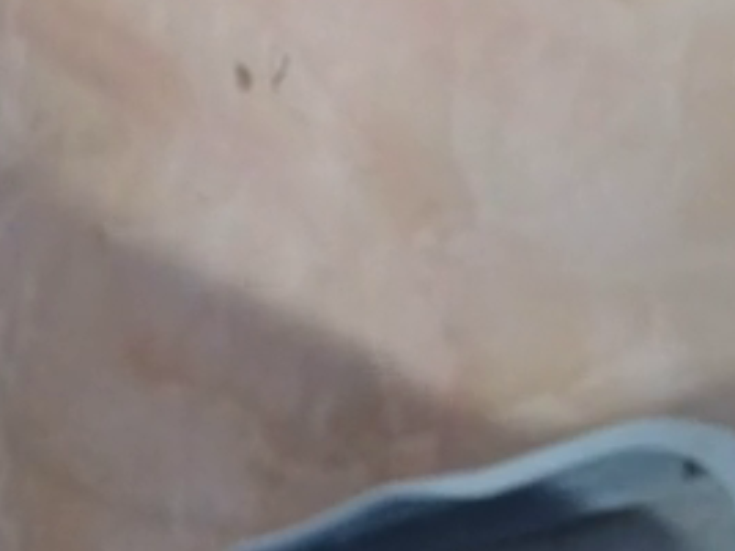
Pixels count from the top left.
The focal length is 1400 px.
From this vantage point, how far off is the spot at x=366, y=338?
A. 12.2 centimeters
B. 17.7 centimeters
B. 17.7 centimeters

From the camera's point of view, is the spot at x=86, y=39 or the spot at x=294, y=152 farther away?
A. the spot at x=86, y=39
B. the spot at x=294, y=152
A. the spot at x=86, y=39

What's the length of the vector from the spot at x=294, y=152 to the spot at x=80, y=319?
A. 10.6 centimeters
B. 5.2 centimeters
B. 5.2 centimeters

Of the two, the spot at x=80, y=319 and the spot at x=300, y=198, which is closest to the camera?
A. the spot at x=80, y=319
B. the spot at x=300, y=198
B. the spot at x=300, y=198

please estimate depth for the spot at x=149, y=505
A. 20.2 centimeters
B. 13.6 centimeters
A. 20.2 centimeters

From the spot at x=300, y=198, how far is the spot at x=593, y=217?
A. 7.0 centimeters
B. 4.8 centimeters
B. 4.8 centimeters

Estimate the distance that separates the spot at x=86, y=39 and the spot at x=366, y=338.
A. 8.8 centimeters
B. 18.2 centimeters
A. 8.8 centimeters

